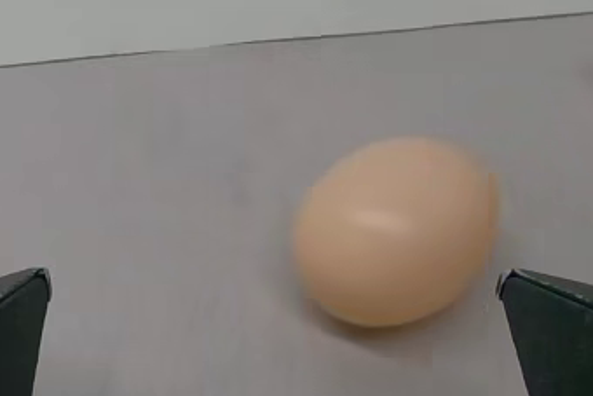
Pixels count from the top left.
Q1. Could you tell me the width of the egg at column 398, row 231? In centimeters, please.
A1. about 4.3 centimeters

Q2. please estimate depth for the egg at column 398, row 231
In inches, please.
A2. about 5.4 inches

